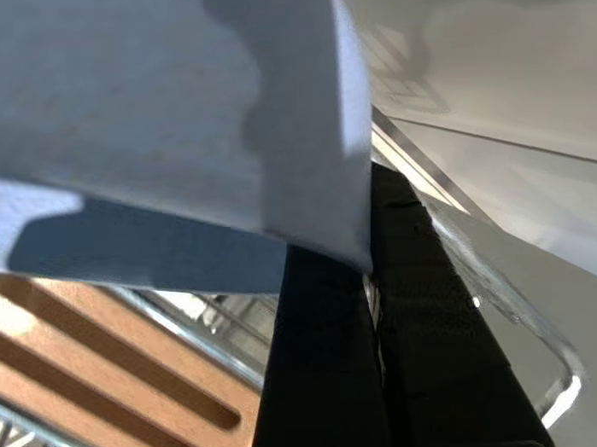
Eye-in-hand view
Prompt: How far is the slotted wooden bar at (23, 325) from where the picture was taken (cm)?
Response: 17.8 centimetres

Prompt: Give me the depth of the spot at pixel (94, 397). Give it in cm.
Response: 18.7 centimetres

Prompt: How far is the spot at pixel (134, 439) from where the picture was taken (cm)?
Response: 19.2 centimetres

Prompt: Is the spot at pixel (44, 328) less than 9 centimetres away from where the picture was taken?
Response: No

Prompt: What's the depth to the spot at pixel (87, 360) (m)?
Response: 0.185 metres

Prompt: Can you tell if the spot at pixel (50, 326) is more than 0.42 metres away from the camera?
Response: No

